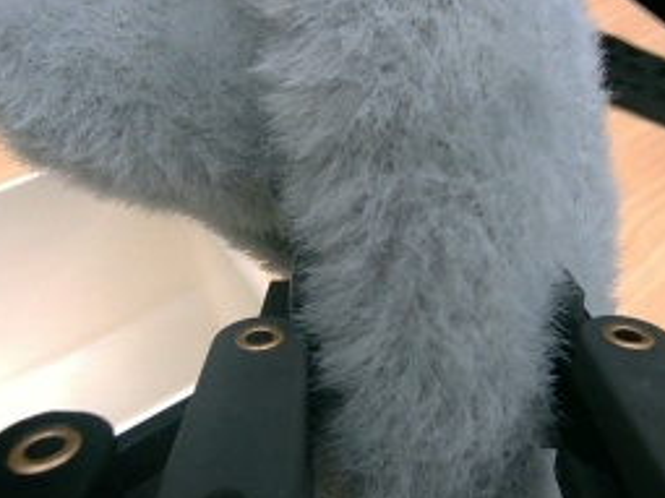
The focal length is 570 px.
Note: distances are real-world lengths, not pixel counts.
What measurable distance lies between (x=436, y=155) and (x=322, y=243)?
0.78 inches

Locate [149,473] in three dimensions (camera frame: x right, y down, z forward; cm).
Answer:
(-2.2, 2.7, 6.9)

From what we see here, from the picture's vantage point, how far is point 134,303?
0.34 m

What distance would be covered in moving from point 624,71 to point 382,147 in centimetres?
54.8

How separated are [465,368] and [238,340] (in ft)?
0.10

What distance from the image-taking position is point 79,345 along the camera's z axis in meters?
0.34

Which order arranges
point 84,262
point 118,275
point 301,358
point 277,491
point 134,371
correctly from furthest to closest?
point 134,371, point 118,275, point 84,262, point 301,358, point 277,491

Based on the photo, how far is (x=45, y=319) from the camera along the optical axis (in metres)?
0.30

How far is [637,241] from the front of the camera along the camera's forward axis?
17.02 inches

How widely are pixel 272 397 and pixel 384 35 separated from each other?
0.05 metres

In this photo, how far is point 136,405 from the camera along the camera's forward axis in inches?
12.90

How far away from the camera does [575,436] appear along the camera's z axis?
7.6 centimetres

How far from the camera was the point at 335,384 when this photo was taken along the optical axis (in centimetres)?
7.8

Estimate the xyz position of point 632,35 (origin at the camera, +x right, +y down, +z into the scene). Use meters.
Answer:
(0.318, -0.227, 0.581)

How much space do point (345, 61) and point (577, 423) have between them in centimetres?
5.9

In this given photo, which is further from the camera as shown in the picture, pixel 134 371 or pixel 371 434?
pixel 134 371

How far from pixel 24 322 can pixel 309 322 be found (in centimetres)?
26.6

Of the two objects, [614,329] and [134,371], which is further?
[134,371]

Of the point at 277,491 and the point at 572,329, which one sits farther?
the point at 572,329

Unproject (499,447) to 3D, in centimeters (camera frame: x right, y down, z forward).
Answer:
(2.3, 2.7, 7.5)

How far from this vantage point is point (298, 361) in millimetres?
73

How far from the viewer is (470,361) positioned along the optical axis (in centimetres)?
7.5

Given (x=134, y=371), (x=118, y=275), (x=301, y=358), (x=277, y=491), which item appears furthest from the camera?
(x=134, y=371)
